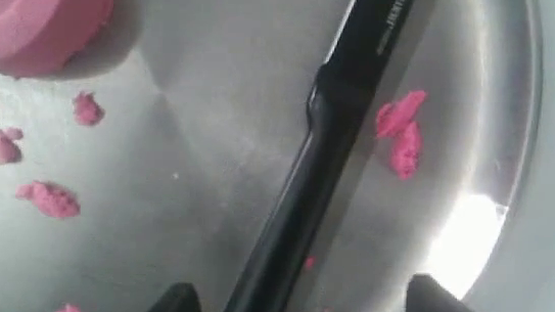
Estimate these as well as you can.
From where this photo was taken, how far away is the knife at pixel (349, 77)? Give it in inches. 6.8
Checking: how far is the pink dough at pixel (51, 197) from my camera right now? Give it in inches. 7.1
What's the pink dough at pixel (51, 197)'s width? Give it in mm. 11
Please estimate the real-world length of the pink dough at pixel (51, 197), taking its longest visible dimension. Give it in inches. 0.8
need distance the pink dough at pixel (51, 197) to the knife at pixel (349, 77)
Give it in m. 0.112
